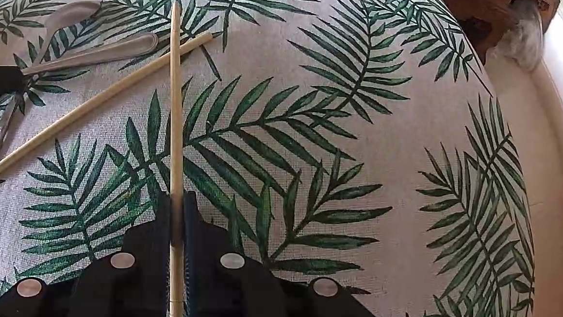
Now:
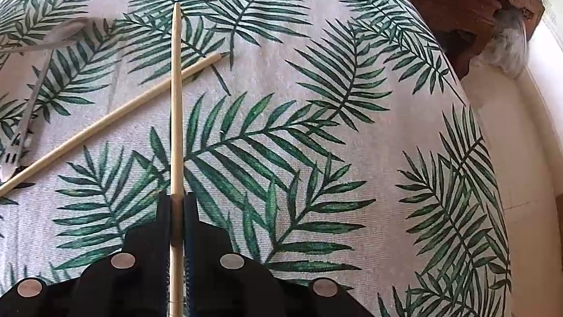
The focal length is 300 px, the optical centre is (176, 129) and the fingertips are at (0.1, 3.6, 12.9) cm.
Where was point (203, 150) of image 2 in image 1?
[185, 144]
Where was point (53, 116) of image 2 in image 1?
[28, 107]
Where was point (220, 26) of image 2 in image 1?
[213, 4]
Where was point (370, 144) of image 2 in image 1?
[386, 139]
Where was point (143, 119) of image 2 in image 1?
[120, 108]
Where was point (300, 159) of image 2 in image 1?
[302, 156]
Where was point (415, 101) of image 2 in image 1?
[437, 90]
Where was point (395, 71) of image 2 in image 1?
[414, 54]
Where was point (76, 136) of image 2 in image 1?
[48, 128]
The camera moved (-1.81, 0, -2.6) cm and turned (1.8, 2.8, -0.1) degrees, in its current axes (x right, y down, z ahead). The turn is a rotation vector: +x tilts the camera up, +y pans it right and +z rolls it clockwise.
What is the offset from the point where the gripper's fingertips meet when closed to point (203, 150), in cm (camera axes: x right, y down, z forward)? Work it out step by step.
Same point in image 1: (185, 144)
Lens distortion: small
Corrected for the turn = (185, 144) rotated by (-1.8, -2.8, 0.1) degrees = (170, 153)
Disparity in x = 170 - 203 = -33 px
Pixels from centre = 170 - 176 = -6 px
Depth = (focal length · move right - pixels from centre · move ahead) / disparity = (300 · (-1.81) - (-6) · (-2.6)) / (-33) = (-543 - 15.6) / (-33) = -558.6 / (-33) = 16.9 cm
Right of the camera = (x - centre x) · depth / focal length = (203 - 176) · 16.9 / 300 = 1.5 cm
Down from the camera = (y - centre y) · depth / focal length = (150 - 129) · 16.9 / 300 = 1.2 cm
From the fingertips = (right, down, depth) - fingertips = (1.5, 1.2, 16.9) - (0.1, 3.6, 12.9) = (1.4, -2.4, 4.0) cm
Would the fingertips close on that exact spot? no
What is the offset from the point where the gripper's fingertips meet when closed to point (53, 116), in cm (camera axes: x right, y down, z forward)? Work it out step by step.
Same point in image 1: (28, 107)
Lens distortion: too large to triangulate
Estimated depth ≈ 19.9 cm
Right of the camera ≈ -8.7 cm
Down from the camera ≈ -0.9 cm
From the fingertips = (right, down, depth) - fingertips = (-8.7, -0.9, 19.9) - (0.1, 3.6, 12.9) = (-8.8, -4.5, 7.0) cm
Would the fingertips close on that exact spot? no
